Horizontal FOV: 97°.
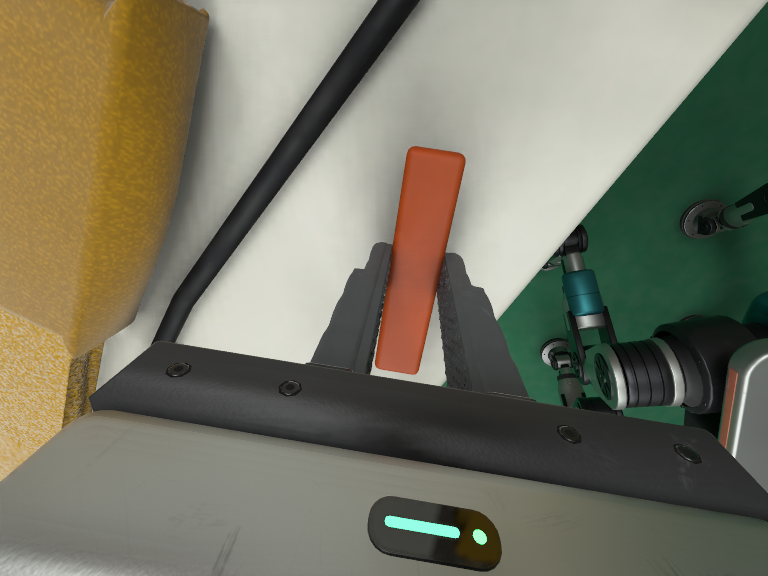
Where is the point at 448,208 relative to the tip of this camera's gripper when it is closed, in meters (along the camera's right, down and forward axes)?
(0.015, -0.028, -0.028)

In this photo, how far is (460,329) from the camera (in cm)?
12.5

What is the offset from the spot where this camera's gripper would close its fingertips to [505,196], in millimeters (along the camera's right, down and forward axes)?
(55, -42, 1)

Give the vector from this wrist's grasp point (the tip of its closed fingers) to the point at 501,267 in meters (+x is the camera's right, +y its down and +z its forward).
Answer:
(0.059, -0.001, 0.020)

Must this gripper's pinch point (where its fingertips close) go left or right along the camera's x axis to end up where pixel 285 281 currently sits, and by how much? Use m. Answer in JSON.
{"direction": "left", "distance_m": 0.090}

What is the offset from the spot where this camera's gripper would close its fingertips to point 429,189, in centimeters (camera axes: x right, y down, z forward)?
(0.5, -3.7, -3.1)

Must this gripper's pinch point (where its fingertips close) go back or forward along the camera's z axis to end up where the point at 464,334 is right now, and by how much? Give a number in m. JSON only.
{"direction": "back", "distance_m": 0.085}

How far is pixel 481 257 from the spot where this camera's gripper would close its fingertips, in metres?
0.049

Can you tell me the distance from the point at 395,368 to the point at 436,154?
13.3 cm

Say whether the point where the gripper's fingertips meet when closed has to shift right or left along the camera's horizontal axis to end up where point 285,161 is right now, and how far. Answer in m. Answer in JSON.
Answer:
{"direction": "left", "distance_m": 0.076}

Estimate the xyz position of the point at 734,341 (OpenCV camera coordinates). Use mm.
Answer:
(437, 67, 428)

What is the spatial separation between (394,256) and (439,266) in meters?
0.026

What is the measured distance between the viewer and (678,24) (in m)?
0.166

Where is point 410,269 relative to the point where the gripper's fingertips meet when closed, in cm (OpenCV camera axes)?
(-0.4, 0.3, -1.2)

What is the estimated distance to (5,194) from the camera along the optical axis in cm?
17.5

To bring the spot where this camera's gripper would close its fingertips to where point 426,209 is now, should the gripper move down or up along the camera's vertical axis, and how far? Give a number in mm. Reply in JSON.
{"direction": "up", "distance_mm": 28}

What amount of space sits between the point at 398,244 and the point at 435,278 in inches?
1.15

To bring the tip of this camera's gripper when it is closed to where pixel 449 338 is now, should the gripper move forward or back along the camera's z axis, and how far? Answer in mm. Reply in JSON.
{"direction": "back", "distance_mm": 68}

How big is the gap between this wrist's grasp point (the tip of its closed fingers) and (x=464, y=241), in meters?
0.040

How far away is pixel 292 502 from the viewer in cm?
5.1
